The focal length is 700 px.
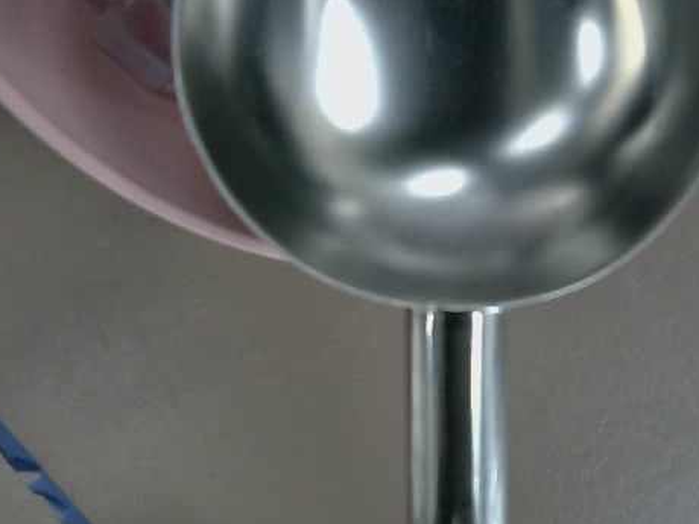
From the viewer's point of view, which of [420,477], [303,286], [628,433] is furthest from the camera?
[628,433]

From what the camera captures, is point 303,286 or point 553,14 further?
point 303,286

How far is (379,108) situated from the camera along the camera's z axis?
0.128 meters

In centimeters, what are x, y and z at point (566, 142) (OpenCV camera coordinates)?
(4.0, -2.2, 12.8)

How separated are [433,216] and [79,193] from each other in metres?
0.159

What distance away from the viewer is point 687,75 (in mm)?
128

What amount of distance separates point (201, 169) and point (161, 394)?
0.448 feet

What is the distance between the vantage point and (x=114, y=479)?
0.285 meters

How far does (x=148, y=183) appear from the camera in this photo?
0.488ft

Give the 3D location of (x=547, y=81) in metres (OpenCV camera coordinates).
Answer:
(0.036, -0.033, 0.126)

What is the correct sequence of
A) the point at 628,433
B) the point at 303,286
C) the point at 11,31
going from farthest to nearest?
1. the point at 628,433
2. the point at 303,286
3. the point at 11,31

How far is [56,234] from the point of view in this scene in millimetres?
250

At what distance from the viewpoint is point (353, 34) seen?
0.127 metres

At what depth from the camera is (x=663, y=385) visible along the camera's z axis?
27.2cm

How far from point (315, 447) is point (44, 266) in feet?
0.396

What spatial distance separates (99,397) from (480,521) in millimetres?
196

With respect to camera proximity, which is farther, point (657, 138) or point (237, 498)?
point (237, 498)

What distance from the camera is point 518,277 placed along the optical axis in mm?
127

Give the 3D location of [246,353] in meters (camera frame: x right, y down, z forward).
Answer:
(-0.038, 0.034, 0.266)

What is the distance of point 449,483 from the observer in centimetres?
11.3

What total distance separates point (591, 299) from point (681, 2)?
0.149 meters

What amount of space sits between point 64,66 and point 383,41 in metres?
0.079

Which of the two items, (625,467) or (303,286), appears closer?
(303,286)
